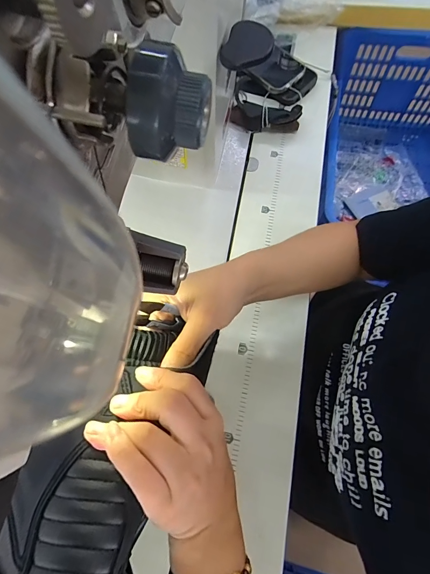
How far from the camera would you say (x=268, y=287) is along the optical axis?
299 mm

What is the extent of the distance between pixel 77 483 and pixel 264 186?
407mm

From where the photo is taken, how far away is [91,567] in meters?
0.189

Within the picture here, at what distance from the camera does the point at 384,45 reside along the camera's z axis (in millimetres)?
757

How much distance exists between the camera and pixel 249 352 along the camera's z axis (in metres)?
0.406

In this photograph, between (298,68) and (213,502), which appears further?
(298,68)

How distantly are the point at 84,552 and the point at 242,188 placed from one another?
1.386 ft

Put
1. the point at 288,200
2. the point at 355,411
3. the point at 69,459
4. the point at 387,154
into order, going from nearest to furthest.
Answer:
the point at 69,459 < the point at 355,411 < the point at 288,200 < the point at 387,154

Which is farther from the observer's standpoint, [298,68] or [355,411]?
[298,68]

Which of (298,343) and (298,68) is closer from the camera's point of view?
(298,343)

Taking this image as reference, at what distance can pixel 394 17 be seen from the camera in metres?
0.516

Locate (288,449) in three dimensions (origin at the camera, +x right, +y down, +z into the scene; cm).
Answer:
(8.5, 18.1, 37.9)

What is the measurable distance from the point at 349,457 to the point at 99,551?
202 millimetres

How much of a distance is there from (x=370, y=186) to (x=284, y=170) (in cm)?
59.4

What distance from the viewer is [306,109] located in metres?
0.507

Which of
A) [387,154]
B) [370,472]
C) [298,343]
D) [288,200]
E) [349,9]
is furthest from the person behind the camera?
[387,154]

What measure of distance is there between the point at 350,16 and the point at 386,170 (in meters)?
0.519

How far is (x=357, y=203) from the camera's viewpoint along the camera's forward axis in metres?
0.926

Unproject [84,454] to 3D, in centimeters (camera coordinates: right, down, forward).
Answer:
(-7.9, 10.2, 21.1)

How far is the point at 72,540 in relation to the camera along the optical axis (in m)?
0.193

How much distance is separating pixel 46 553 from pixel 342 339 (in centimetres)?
40.0

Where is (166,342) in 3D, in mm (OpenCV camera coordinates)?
(-35, 40, 244)

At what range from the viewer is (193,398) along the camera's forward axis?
0.685 feet
